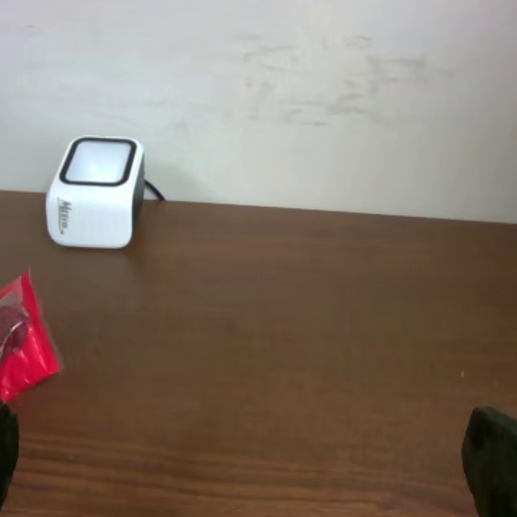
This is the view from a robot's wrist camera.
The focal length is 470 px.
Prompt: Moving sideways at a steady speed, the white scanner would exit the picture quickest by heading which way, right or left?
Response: Left

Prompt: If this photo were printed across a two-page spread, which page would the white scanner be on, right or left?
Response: Left

